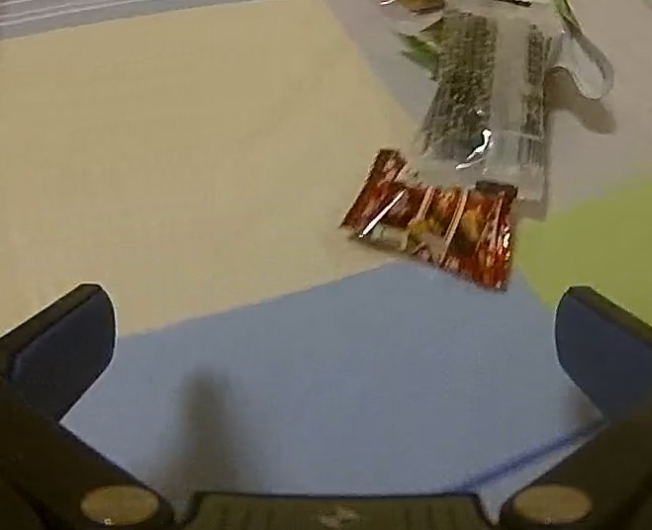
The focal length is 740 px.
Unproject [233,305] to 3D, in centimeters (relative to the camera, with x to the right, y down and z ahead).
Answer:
(-2.7, 1.2, 22.1)

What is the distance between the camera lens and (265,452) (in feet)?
0.643

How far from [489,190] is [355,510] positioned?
7.44 inches

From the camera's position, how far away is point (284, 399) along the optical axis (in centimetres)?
20.6

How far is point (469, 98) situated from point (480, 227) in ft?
0.165

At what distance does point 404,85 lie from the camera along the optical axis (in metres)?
0.287

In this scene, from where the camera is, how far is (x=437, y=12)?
0.318 meters

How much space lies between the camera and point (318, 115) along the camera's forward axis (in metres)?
0.271

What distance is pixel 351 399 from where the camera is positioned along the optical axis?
20.8 cm

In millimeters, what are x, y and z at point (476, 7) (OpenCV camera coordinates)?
(58, -98, 268)

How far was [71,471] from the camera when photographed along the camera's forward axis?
71mm

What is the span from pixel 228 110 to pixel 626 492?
0.741 ft

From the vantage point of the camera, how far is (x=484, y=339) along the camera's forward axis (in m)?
0.224

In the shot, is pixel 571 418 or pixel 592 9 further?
pixel 592 9

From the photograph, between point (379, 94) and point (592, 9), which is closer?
point (379, 94)

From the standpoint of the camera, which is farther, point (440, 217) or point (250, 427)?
point (440, 217)

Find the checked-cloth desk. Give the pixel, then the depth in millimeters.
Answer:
[180,102], 265 millimeters

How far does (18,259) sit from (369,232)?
4.36 inches
